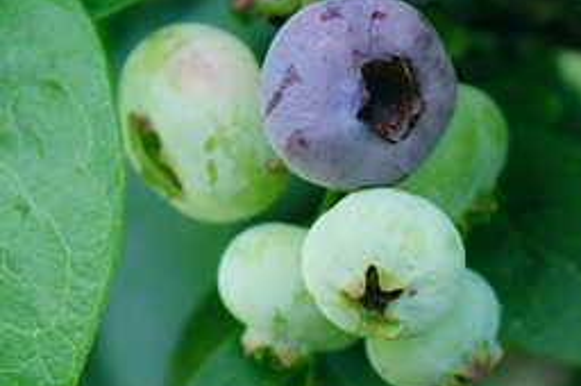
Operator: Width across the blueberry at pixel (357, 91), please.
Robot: 1.4 centimeters
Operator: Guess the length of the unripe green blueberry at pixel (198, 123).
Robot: 1.6 centimeters
